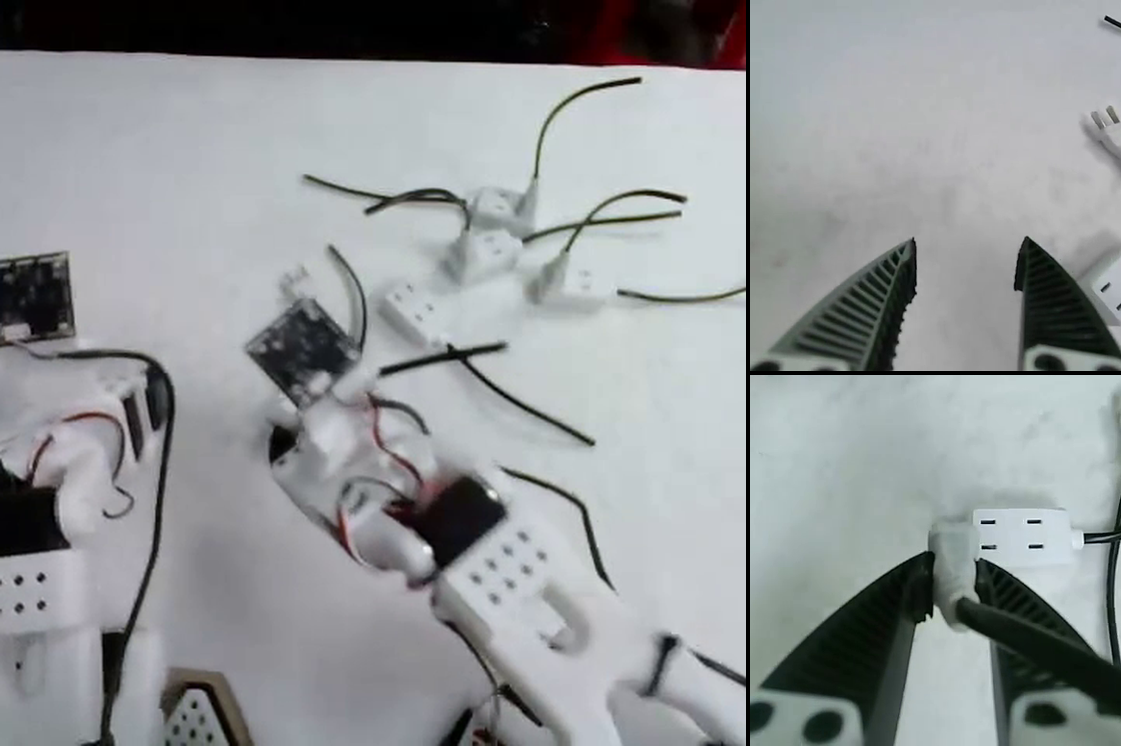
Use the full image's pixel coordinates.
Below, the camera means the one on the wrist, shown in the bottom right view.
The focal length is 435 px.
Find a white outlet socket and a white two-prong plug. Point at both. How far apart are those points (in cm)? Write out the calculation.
White outlet socket: pixel (1025, 534), depth ≈ 20.7 cm
White two-prong plug: pixel (954, 557), depth ≈ 12.6 cm
Difference in the image plane ≈ 3.3 cm
Depth difference = 20.7 - 12.6 = 8.1 cm
Total distance = sqrt(difference in the image plane^2 + depth difference^2) = sqrt(3.3^2 + 8.1^2) = 8.7 cm
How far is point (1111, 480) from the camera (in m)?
0.237
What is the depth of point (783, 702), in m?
0.075
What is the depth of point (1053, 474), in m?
0.239
